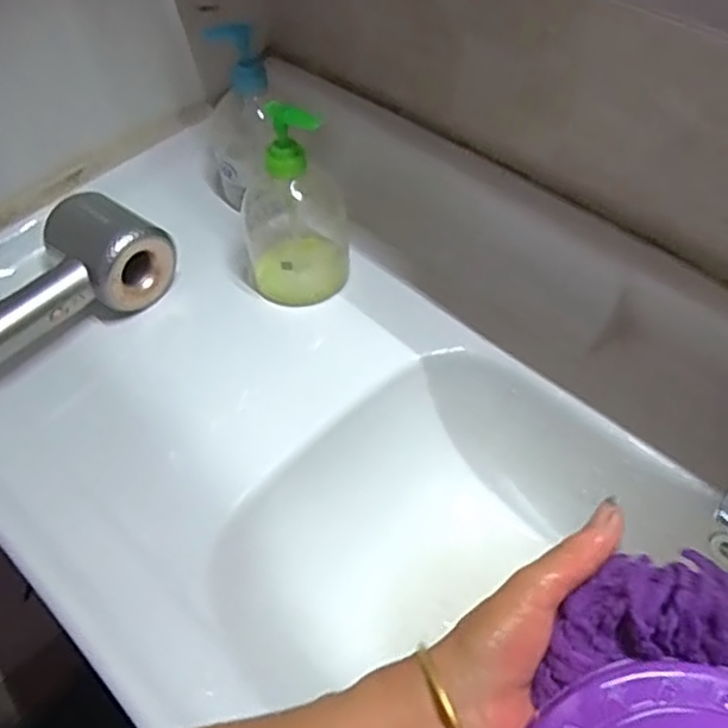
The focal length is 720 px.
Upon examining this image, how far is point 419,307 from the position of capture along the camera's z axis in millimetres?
629

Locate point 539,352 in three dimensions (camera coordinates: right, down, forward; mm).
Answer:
(147, -9, 603)

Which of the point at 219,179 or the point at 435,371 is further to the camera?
the point at 219,179

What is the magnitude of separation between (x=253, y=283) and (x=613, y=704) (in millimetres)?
439

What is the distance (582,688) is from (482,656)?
0.04 m

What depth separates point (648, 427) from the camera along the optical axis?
0.58m

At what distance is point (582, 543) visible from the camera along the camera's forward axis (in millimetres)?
333

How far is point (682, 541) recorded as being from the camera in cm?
51.6

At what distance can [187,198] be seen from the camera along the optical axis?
678mm

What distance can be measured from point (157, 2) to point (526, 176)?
36.0 centimetres

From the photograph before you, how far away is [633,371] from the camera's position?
0.58 m

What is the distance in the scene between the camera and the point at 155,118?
707mm

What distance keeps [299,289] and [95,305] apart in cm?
17.0

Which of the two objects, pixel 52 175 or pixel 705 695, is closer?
pixel 705 695

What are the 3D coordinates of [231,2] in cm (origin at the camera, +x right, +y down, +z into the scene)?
(-12.5, -34.1, 68.0)

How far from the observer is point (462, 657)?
32.2 centimetres

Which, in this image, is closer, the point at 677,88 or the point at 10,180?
the point at 677,88

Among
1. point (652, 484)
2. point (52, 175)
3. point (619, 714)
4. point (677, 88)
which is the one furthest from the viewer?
point (52, 175)

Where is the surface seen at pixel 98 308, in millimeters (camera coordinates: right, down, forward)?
(-224, -47, 607)

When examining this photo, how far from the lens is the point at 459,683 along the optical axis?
1.040 feet

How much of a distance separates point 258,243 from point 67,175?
0.21m

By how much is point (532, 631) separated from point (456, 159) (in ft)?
1.38

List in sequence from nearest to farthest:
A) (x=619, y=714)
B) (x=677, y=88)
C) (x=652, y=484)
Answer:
(x=619, y=714) → (x=677, y=88) → (x=652, y=484)
